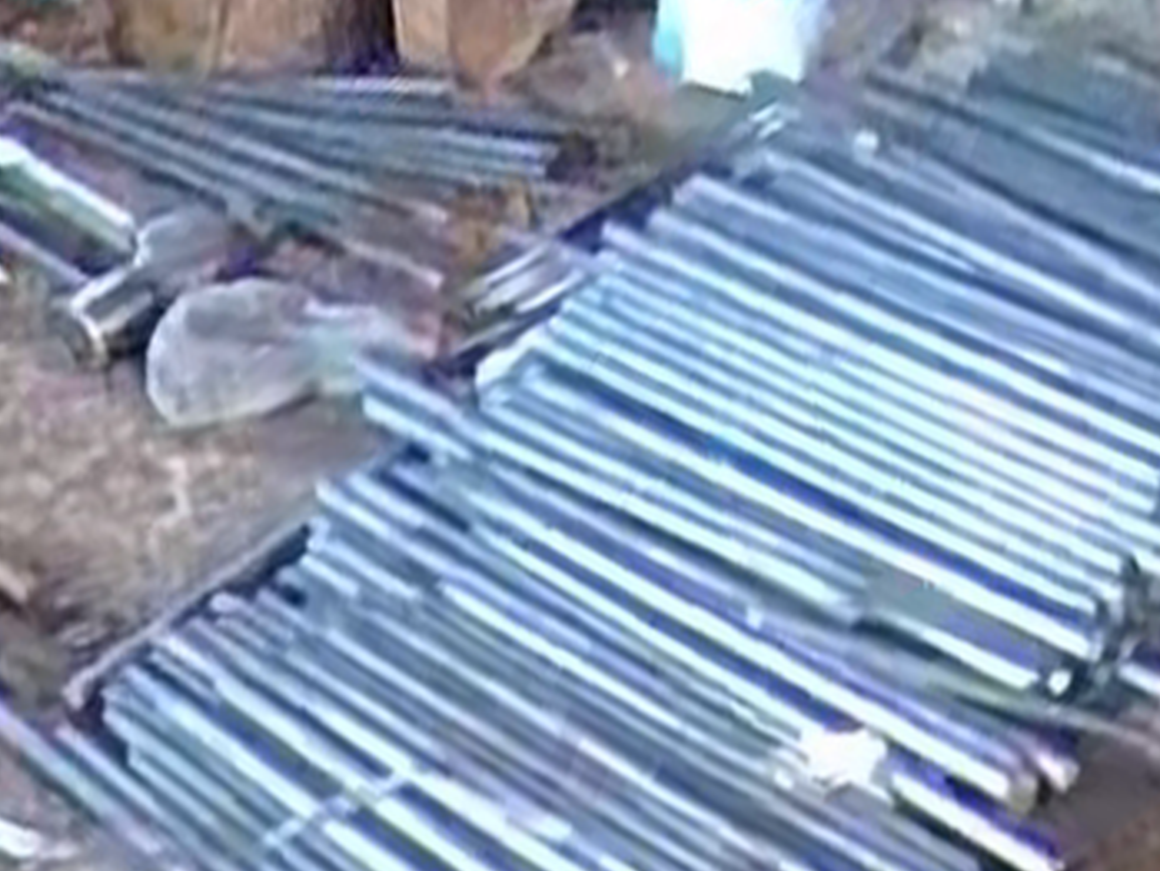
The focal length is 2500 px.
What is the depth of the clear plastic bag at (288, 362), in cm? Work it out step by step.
Opposite edges: (149, 402), (428, 341)
True size ≈ 14.6 cm
Size in the image = √((428 − 149)² + (402 − 341)²) = 286 px
Depth = focal length × true size / size in the image = 2500 × 14.6 / 286 = 127.6 cm
